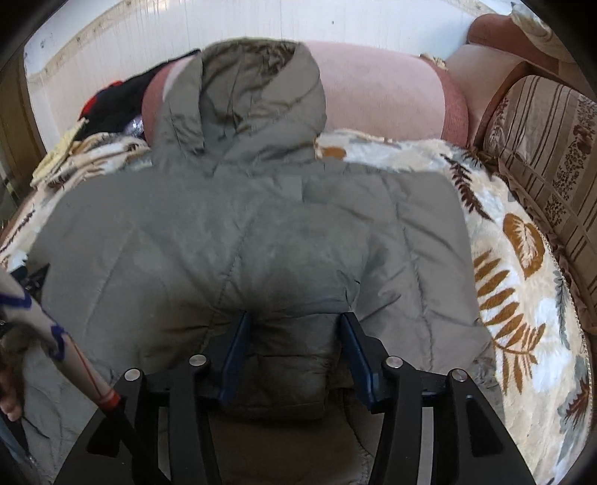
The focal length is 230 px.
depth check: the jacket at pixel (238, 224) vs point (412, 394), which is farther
In terms of distance to the camera, between the jacket at pixel (238, 224) and point (412, 394) the larger belongs to the jacket at pixel (238, 224).
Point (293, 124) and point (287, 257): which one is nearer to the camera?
From the camera's viewpoint, the closer of point (293, 124) and point (287, 257) is point (287, 257).
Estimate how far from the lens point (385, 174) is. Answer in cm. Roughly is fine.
Point (385, 174) sits 19 cm from the camera.
